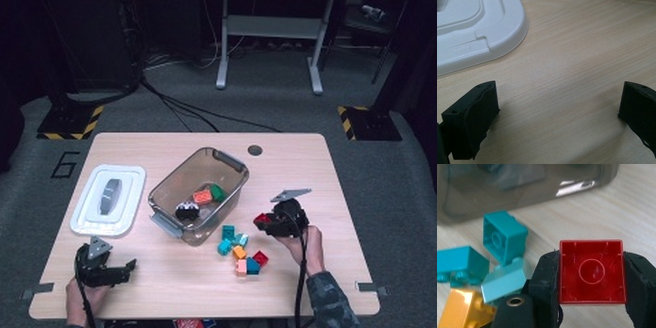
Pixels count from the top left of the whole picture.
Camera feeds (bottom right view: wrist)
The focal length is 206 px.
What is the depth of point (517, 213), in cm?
20.1
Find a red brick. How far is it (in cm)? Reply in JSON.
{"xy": [591, 271], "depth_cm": 10.5}
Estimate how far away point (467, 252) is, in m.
0.153
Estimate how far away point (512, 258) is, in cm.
16.7
